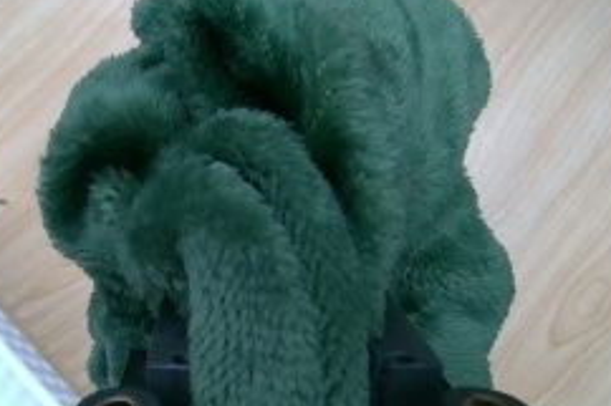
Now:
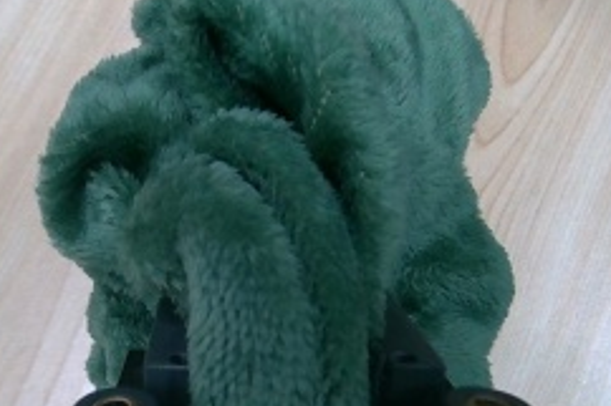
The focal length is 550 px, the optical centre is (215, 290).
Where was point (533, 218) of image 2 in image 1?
out of view
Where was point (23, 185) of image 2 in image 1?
hidden
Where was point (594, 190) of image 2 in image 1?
out of view
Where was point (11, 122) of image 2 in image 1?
hidden
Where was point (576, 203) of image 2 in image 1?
out of view
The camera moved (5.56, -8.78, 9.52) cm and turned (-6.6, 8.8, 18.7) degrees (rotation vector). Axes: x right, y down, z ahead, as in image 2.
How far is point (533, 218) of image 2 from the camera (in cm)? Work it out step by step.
Same point in image 1: out of view, so can't triangulate
Depth by eye ≈ 20.6 cm
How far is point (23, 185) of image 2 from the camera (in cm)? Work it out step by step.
Same point in image 1: hidden, so can't triangulate
Depth by eye ≈ 22.1 cm
